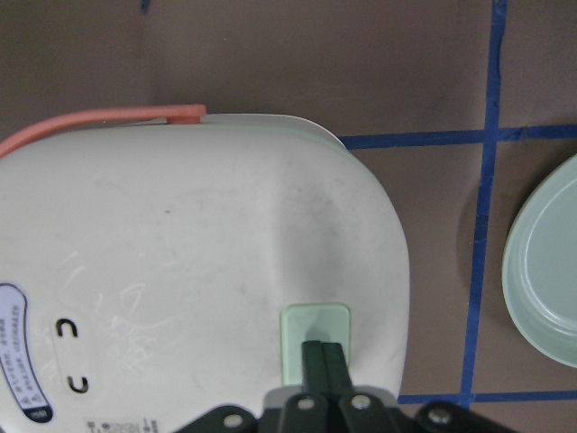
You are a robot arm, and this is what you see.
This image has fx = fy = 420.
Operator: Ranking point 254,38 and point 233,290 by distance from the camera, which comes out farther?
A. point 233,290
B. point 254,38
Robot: B
